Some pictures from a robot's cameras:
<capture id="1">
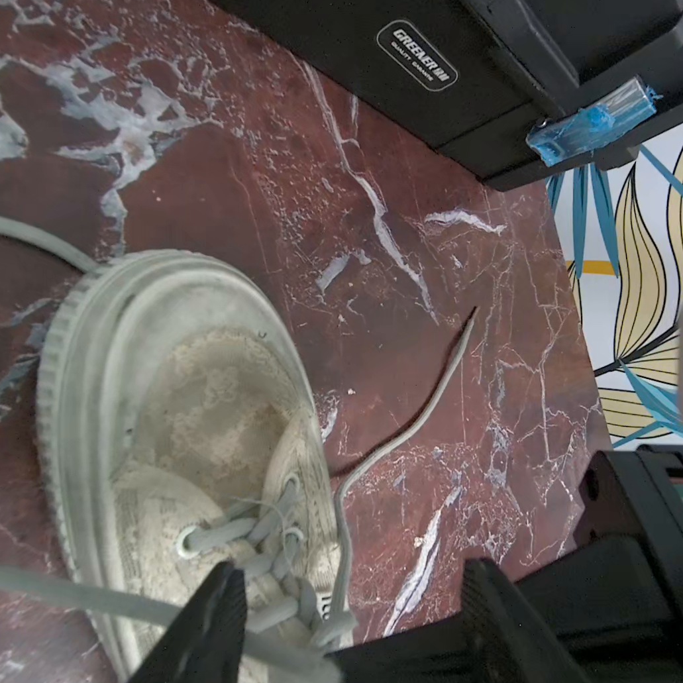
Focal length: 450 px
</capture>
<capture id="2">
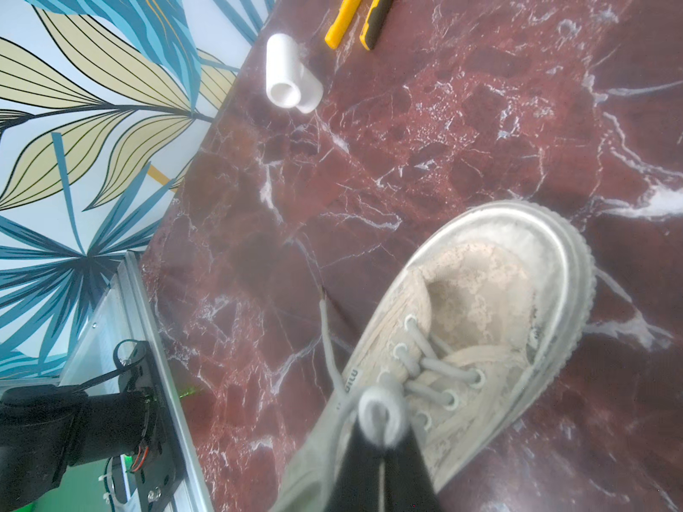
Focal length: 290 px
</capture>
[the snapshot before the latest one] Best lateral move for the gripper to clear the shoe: right.
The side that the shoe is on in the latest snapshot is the right.
